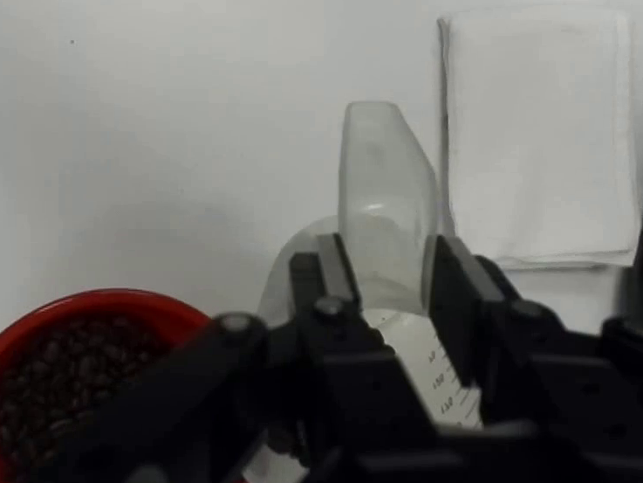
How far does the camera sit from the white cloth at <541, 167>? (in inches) Roughly 17.0 in from the viewpoint.
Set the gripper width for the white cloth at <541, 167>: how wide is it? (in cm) About 13.0 cm across.
